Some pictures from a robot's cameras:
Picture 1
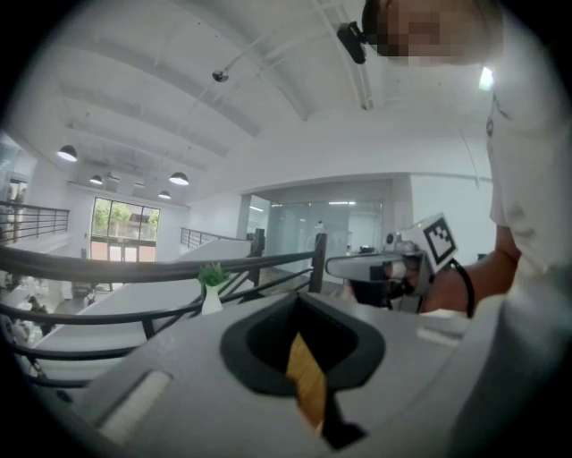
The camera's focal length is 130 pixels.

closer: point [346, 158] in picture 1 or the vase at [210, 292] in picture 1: the vase at [210, 292] in picture 1
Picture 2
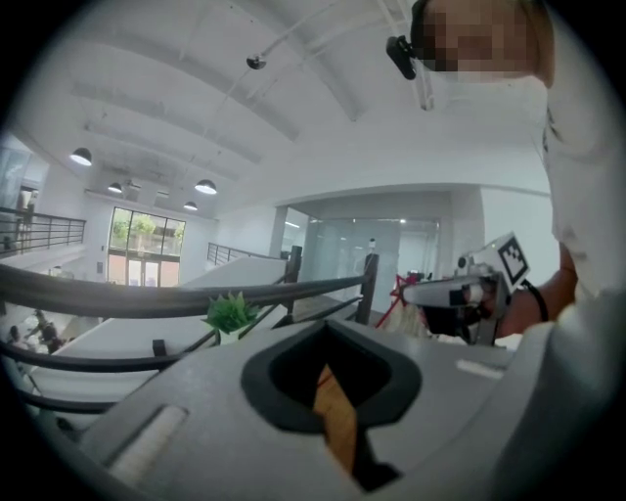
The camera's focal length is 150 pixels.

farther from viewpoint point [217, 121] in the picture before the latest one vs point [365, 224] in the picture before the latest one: point [365, 224] in the picture before the latest one
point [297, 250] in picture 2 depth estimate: 8.9 ft
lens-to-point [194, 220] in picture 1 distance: 17.7 ft
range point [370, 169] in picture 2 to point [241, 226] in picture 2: 13.9 ft
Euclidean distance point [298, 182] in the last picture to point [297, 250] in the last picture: 4.4 ft
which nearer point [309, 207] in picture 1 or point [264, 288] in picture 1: point [264, 288] in picture 1
